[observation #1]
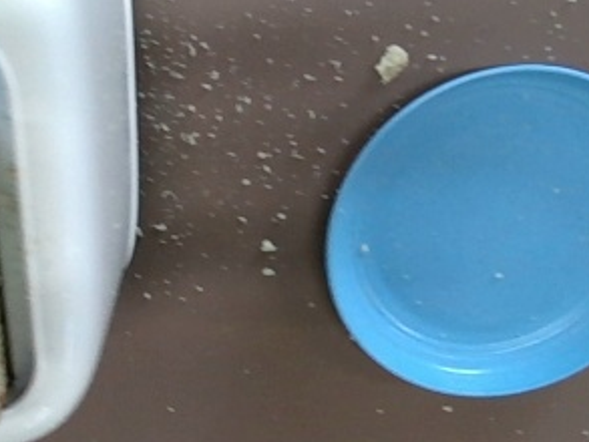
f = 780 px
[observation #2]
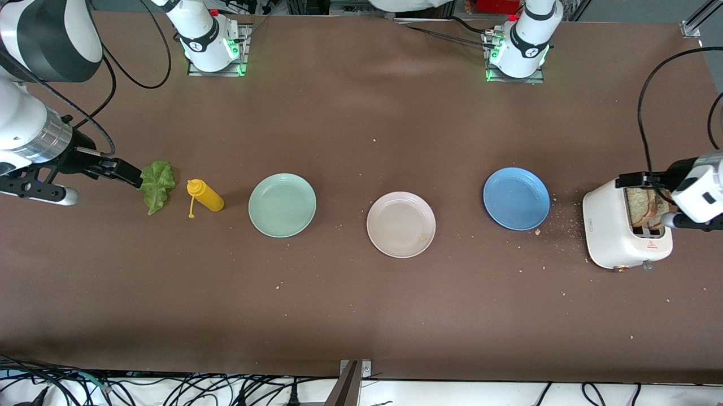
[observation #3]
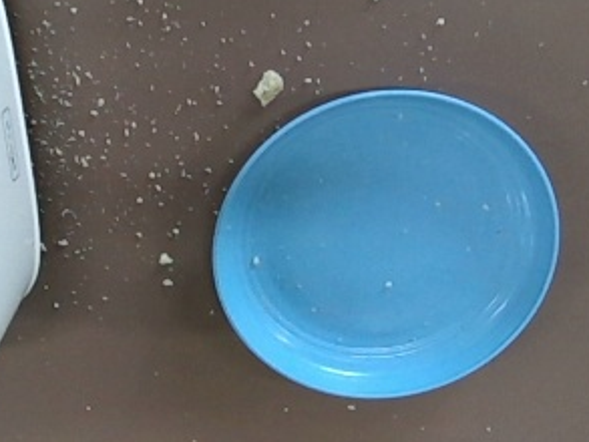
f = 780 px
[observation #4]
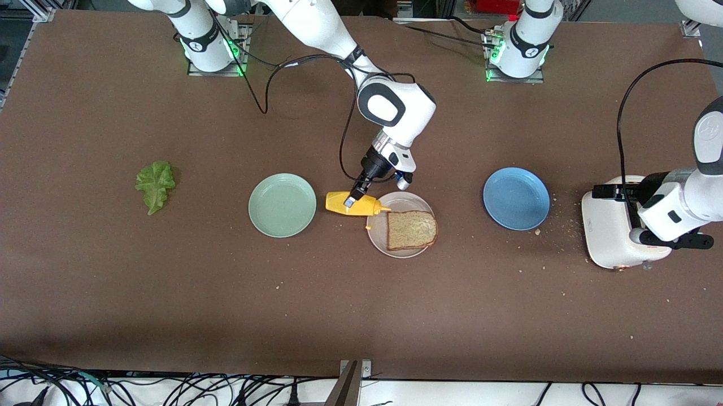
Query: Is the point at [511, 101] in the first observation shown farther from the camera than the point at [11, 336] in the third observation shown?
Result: No
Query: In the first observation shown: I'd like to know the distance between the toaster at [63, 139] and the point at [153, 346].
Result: 23.3 cm
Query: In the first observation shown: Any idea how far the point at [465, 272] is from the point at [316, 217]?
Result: 9.3 cm
